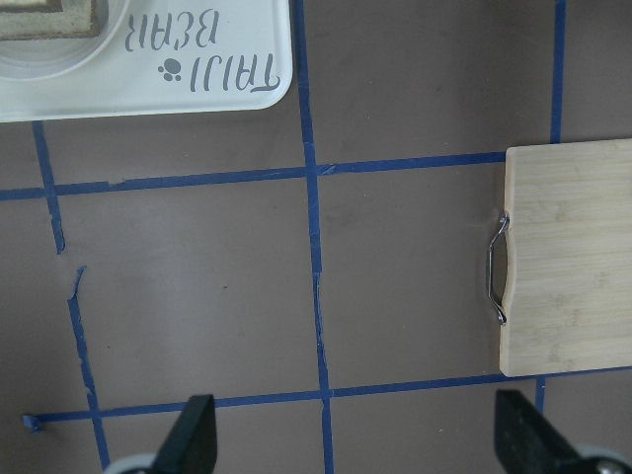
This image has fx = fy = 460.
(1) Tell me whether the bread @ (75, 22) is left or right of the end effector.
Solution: left
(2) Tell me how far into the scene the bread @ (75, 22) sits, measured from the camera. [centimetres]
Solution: ~36.9 cm
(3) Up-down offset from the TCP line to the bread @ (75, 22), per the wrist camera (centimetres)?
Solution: up by 20.7 cm
